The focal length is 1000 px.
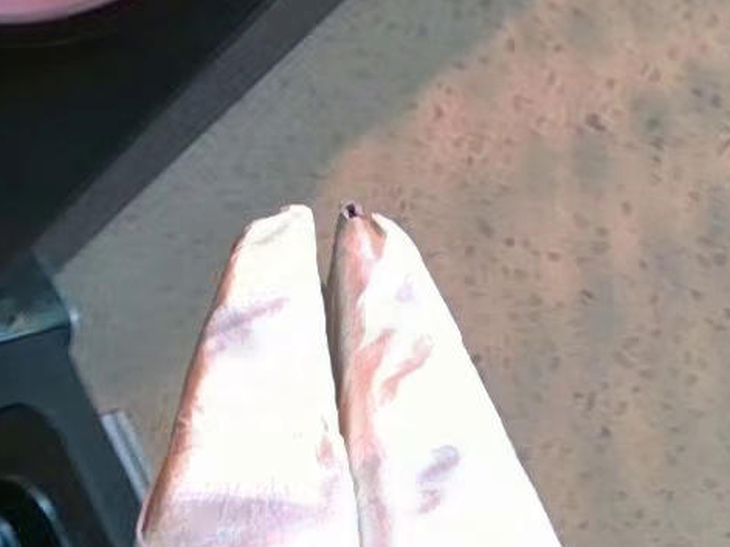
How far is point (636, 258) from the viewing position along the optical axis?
0.254 meters

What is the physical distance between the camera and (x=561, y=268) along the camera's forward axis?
0.261m

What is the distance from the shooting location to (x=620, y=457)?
262 mm

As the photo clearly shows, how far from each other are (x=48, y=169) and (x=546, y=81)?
0.138 m

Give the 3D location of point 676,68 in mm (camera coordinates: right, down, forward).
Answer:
(71, -47, 246)

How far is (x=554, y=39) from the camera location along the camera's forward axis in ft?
0.843

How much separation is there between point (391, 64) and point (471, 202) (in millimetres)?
43

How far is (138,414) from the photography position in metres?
0.322

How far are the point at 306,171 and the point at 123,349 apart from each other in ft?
0.286

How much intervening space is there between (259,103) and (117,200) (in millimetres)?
52

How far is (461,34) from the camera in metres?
0.266

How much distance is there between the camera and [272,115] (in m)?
0.291

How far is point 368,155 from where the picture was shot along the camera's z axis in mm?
280

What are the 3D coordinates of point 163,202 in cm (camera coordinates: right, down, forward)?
(-6.4, -2.2, 30.8)

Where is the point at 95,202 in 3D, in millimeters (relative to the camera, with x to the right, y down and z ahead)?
(-81, -21, 290)

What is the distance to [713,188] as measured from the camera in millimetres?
246

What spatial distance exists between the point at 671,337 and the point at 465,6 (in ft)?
0.320

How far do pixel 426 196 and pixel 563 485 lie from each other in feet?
0.275
